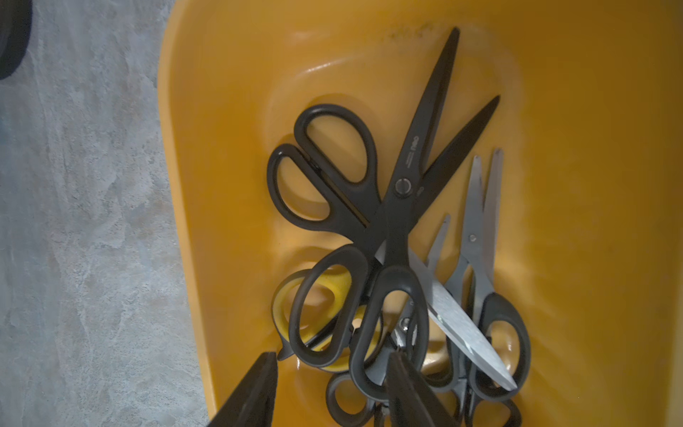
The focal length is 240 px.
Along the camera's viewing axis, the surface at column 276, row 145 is 15.4 cm out.
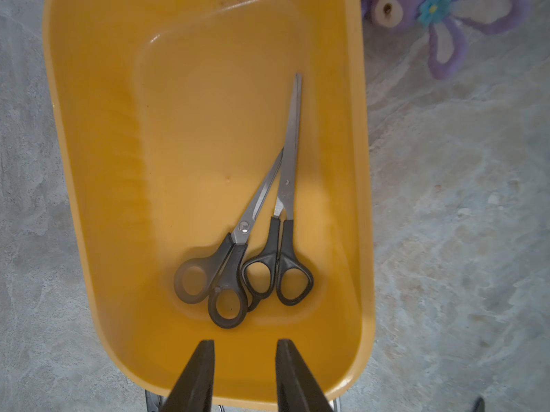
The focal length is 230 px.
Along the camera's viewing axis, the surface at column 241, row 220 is 18.2 cm out.
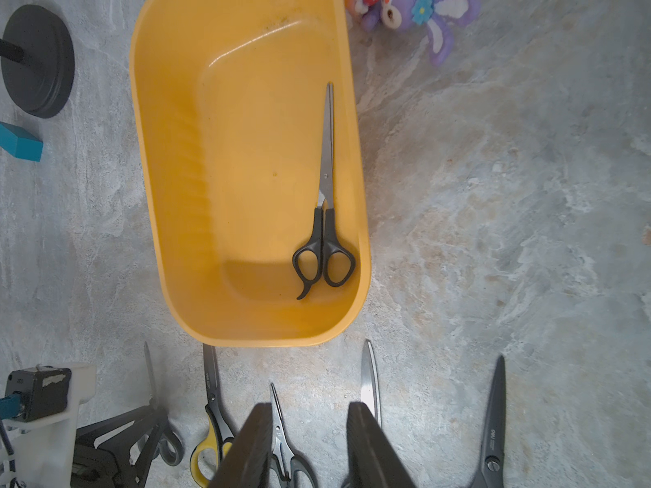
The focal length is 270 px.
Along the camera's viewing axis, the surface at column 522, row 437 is 20.7 cm out.
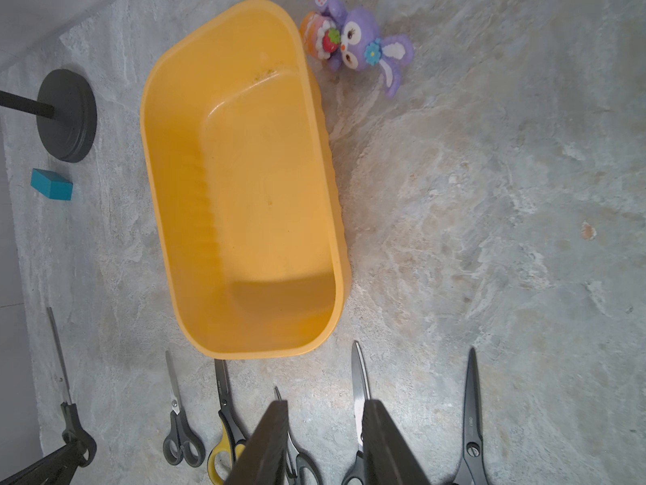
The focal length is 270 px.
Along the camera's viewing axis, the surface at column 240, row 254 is 29.6 cm out.
